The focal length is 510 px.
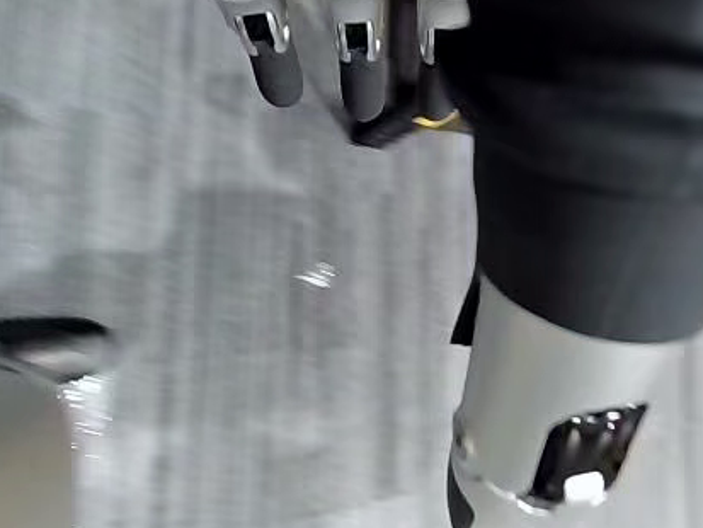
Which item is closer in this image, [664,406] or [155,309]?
[155,309]

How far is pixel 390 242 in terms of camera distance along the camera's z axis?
2.250 feet

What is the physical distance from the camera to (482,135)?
6.6 cm

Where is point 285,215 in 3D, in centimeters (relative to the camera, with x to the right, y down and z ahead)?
(-7.7, -6.1, 63.5)

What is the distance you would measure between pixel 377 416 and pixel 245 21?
0.59m

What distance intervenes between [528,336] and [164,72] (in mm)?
625

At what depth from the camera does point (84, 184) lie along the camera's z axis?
0.58m

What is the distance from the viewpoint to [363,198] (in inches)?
26.55

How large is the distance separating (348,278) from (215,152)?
0.717ft

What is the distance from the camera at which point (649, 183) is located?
5.6cm

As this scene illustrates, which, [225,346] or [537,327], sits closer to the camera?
[537,327]

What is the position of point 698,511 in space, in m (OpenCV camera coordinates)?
(0.619, 0.443, 0.854)

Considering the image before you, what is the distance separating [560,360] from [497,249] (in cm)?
2.3

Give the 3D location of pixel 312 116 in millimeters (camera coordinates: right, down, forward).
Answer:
(-47, -190, 655)

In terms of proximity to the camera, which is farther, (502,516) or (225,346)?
(225,346)

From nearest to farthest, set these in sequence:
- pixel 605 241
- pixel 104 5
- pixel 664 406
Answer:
pixel 605 241 < pixel 104 5 < pixel 664 406

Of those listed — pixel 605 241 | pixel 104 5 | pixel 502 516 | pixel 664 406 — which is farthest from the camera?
pixel 664 406

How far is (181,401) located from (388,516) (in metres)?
0.30

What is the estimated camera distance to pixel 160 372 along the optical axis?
1.940ft

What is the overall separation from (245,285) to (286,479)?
0.23 m

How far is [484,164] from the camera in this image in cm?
7.2

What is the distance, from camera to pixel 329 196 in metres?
0.66

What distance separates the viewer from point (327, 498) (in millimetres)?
643
